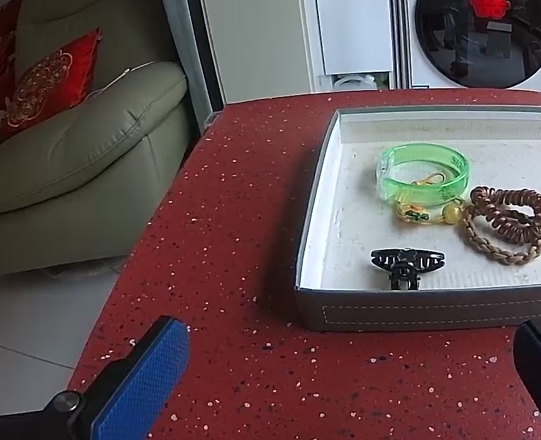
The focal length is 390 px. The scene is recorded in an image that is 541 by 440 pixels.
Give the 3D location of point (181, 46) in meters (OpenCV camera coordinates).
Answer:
(-0.271, -0.482, 1.011)

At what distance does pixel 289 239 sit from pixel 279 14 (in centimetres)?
79.8

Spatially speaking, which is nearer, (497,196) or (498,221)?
(498,221)

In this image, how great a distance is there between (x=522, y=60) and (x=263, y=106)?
41.93 inches

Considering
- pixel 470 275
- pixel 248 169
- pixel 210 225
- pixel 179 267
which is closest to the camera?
pixel 470 275

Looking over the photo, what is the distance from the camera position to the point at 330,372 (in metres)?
0.190

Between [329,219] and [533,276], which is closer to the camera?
[533,276]

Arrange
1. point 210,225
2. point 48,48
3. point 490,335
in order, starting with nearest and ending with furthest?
point 490,335
point 210,225
point 48,48

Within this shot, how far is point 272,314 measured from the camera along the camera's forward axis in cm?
22.9

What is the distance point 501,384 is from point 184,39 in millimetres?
1076

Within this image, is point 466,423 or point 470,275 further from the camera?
point 470,275

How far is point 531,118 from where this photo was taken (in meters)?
0.290

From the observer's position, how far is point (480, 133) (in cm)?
31.4

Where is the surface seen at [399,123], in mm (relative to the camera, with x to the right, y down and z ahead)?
(116, -89, 331)

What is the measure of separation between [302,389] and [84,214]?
35.29 inches

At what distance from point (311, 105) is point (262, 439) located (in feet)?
1.249

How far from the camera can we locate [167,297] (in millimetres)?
262

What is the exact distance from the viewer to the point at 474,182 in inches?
10.66

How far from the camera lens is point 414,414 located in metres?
0.159

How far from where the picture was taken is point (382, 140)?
0.346 metres

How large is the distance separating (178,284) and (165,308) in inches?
0.84

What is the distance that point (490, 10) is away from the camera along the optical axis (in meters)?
0.944

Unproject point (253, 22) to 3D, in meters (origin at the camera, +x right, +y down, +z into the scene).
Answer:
(-0.063, -0.501, 0.906)
